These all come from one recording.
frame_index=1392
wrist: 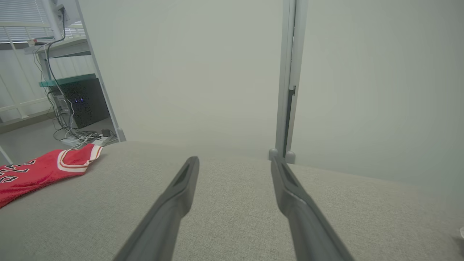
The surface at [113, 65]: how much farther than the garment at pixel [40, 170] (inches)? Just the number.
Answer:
19.7
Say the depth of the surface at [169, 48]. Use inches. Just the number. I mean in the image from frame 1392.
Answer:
30.1
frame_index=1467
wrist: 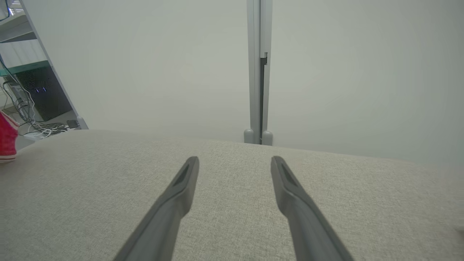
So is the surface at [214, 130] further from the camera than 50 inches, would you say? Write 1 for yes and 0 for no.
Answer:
0
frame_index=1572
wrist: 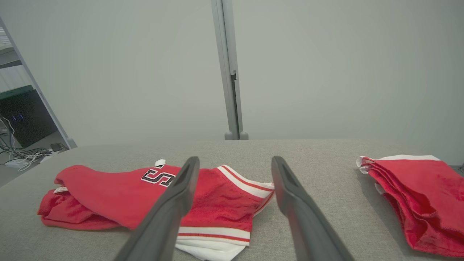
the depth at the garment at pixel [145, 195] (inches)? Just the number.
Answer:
10.6
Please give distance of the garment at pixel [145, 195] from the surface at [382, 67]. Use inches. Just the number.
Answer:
31.5
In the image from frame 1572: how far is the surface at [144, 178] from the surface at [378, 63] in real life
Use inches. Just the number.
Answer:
30.7
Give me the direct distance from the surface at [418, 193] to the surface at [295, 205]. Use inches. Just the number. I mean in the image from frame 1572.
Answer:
9.1
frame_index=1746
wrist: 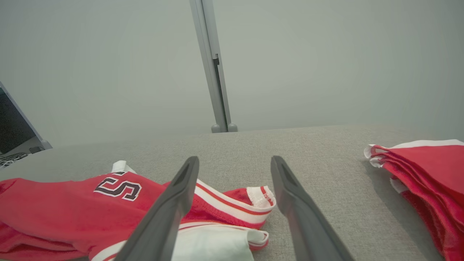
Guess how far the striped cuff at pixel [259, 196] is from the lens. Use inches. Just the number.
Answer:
6.9
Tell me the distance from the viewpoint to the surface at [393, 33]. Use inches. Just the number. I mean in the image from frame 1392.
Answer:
18.4
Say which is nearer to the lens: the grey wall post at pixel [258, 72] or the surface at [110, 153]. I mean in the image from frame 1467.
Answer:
surface at [110, 153]
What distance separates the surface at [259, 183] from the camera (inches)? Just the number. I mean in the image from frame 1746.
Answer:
9.8
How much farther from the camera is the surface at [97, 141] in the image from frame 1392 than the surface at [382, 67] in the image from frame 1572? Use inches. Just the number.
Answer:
35.8
